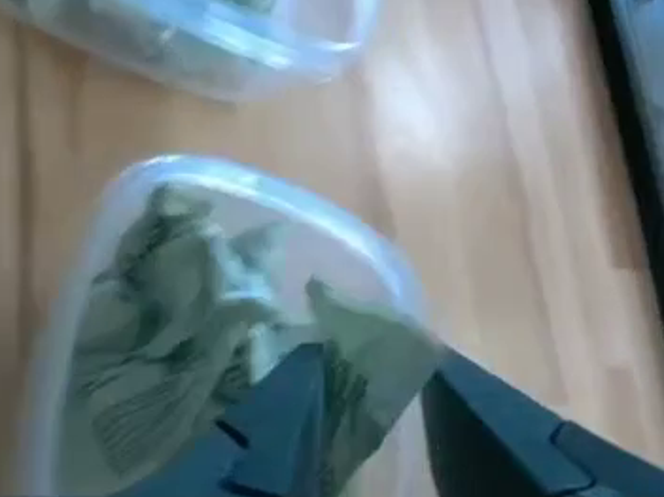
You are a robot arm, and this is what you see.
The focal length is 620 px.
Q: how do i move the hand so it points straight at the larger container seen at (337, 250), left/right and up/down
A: I'd say 9 millimetres to the left and 10 millimetres up.
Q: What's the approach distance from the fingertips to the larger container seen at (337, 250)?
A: Roughly 40 millimetres.
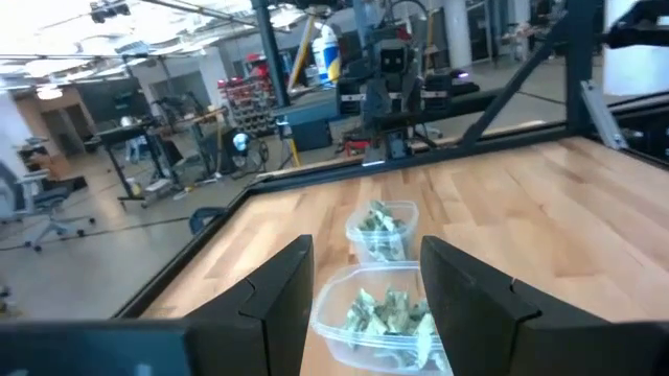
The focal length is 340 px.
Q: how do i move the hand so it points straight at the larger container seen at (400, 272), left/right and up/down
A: I'd say 47 millimetres to the right and 120 millimetres down.
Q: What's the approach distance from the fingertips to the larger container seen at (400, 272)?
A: Roughly 169 millimetres.
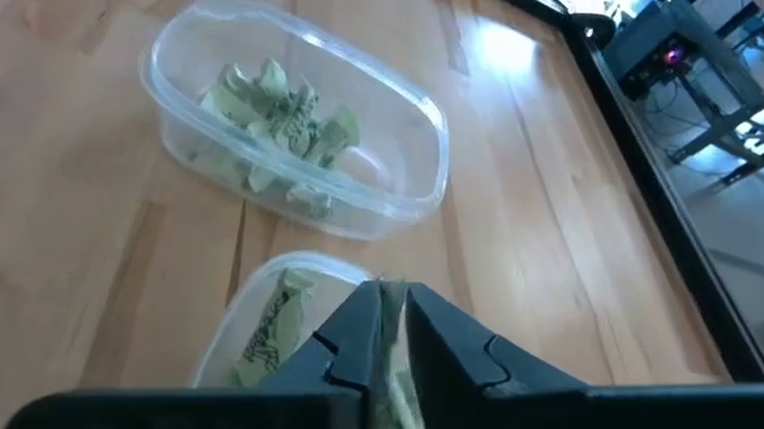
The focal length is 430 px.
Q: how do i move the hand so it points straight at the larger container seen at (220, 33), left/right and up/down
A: I'd say 82 millimetres to the left and 75 millimetres up.
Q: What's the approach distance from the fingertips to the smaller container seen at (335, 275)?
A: Roughly 34 millimetres.
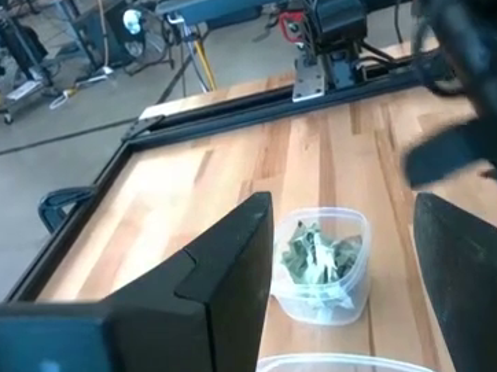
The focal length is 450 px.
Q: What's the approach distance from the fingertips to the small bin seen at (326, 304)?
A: Roughly 166 millimetres.
